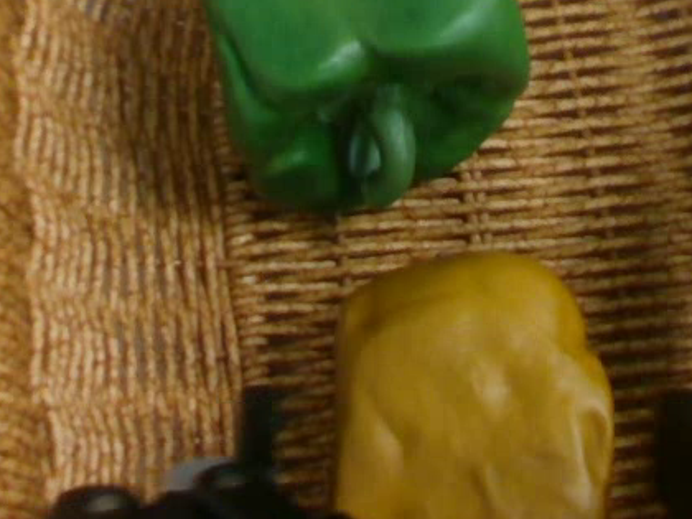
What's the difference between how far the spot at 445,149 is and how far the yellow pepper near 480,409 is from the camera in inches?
1.7 inches.
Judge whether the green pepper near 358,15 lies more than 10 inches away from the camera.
No.
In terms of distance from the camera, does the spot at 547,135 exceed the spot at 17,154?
Yes.
